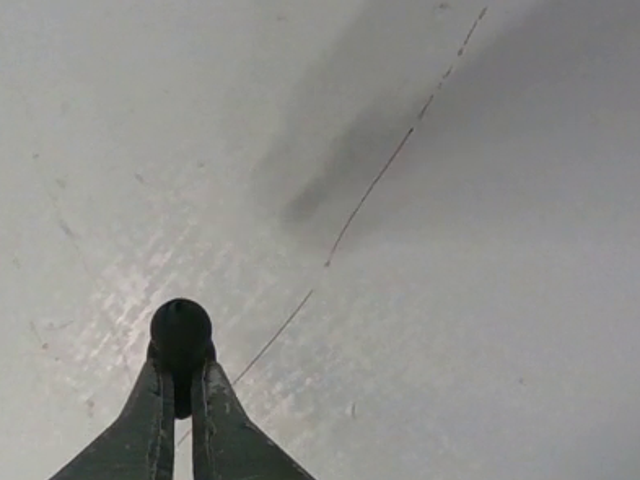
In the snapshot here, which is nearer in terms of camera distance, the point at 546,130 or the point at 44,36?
the point at 546,130

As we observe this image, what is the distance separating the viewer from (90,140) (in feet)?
0.568

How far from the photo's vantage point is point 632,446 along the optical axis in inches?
6.31

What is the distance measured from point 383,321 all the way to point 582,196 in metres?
0.051

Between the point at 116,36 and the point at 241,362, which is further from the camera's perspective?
the point at 241,362

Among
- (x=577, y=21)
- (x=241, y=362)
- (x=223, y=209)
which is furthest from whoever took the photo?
(x=241, y=362)

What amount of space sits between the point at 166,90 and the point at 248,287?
5.2cm

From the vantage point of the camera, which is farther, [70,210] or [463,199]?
[70,210]

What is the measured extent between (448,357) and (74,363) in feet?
0.398

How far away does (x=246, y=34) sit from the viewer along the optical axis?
147 mm

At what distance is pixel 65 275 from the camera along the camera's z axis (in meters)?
0.200

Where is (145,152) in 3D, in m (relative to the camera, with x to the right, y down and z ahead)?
(-0.043, -0.022, 0.169)

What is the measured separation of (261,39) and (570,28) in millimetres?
56

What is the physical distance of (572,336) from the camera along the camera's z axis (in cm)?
15.4

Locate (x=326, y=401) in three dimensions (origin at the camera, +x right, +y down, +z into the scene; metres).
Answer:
(0.001, 0.042, 0.185)

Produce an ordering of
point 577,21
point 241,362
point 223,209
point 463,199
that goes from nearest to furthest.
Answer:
point 577,21
point 463,199
point 223,209
point 241,362

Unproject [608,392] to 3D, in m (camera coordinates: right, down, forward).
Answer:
(0.059, 0.032, 0.157)

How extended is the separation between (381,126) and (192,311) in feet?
0.177

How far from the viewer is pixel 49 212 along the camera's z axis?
7.46 inches

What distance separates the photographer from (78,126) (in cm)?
17.2

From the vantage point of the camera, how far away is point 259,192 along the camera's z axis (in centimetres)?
16.3

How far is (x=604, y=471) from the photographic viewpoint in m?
0.165

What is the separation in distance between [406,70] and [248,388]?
9.7cm
